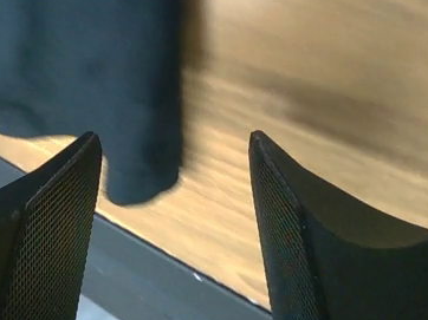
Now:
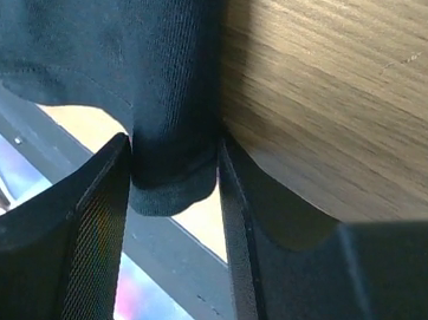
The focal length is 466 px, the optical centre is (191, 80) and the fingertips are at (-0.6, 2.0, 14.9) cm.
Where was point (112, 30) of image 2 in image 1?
[93, 62]
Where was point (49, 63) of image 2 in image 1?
[32, 99]
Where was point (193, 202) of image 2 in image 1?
[159, 191]
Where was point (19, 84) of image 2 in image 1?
[3, 123]
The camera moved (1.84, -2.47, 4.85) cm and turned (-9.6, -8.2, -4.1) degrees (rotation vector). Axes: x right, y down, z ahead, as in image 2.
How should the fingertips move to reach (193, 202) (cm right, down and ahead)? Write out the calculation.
Match in image 1: (159, 191)
Lens distortion: small
With the camera's turn undone = (159, 191) rotated by (9.6, 8.2, 4.1) degrees = (221, 111)
Parallax in y = 111 − 202 = -91 px
Pixels from centre = 111 − 80 = 31 px
Depth = (focal length × move down − pixels from centre × move ahead) / parallax = (466 × (-2.47) − 31 × 4.85) / (-91) = (-1151.02 − 150.35) / (-91) = -1301.37 / (-91) = 14.3 cm
Right of the camera = (x − centre x) × depth / focal length = (193 − 191) × 14.3 / 466 = 0.1 cm
Down from the camera = (y − centre y) × depth / focal length = (202 − 80) × 14.3 / 466 = 3.7 cm
Offset = (right, down, depth) − fingertips = (0.1, 3.7, 14.3) − (-0.6, 2.0, 14.9) = (0.7, 1.7, -0.6) cm
Is that point where the fingertips would close? yes
